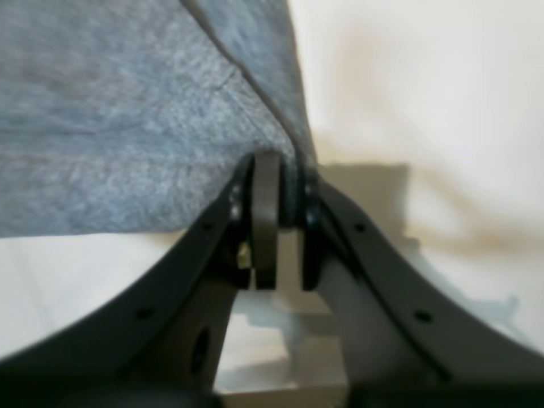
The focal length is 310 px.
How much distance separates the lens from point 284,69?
118 mm

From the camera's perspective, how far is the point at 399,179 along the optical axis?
139 mm

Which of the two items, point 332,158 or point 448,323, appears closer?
point 448,323

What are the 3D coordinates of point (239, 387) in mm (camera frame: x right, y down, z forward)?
(-19, 109, 185)

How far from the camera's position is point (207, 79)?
0.120 metres

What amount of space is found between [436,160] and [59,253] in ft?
0.631

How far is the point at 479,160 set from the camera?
134 millimetres

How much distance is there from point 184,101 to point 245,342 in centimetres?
13.0

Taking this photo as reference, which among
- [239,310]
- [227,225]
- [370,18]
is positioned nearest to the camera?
[227,225]

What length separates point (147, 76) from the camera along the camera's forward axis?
0.123 m

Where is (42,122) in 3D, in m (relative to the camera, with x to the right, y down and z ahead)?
(-0.095, -0.034, 0.131)

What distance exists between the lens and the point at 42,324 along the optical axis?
18.3 cm

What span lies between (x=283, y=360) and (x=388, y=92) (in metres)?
0.150

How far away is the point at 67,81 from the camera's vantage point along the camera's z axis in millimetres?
126

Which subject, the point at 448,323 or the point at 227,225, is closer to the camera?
the point at 448,323

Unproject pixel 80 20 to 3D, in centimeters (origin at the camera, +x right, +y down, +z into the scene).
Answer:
(-7.2, -6.9, 11.9)

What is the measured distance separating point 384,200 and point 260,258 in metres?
0.076

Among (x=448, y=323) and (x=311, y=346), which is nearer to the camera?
(x=448, y=323)

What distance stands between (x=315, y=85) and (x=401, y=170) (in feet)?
0.175

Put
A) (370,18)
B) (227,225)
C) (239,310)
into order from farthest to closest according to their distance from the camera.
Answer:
(239,310)
(370,18)
(227,225)

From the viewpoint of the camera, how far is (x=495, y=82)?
0.406ft

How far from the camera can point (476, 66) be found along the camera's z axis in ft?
0.402

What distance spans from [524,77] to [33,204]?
0.216 meters
